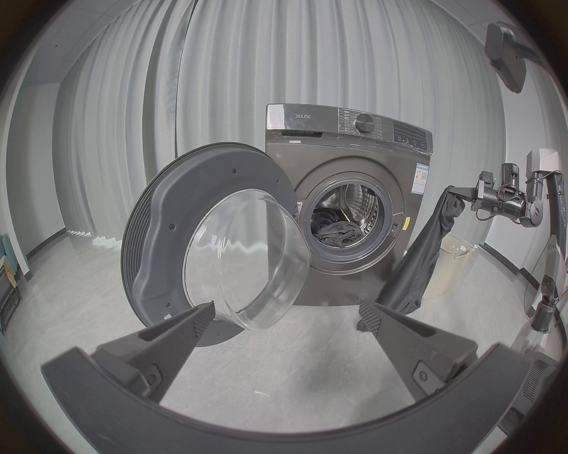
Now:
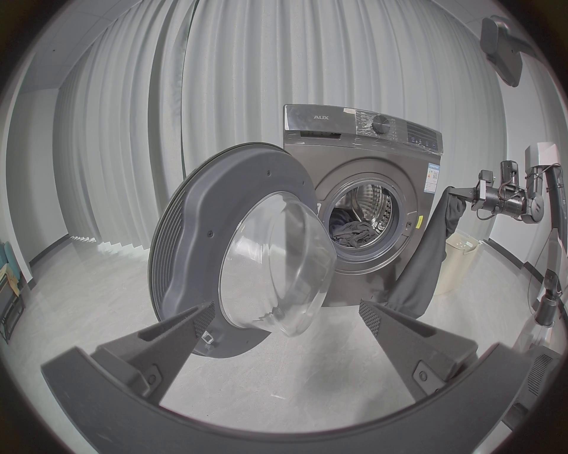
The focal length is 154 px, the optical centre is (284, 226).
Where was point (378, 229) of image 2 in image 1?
[367, 229]
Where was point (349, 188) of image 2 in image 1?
[331, 187]
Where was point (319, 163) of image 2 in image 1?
[300, 162]
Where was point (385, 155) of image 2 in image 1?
[370, 155]
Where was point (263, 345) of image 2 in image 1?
[244, 341]
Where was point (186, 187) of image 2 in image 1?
[155, 183]
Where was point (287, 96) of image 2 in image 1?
[280, 95]
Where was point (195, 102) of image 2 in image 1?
[189, 100]
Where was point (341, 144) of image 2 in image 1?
[324, 143]
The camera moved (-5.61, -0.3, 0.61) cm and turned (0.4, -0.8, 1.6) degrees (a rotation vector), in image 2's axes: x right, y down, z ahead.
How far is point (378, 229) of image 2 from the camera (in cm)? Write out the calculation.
In image 1: (367, 229)
Lens distortion: too large to triangulate
Depth ≈ 63.6 cm
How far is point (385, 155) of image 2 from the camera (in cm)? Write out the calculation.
In image 1: (370, 155)
Lens distortion: too large to triangulate
Depth ≈ 41.4 cm
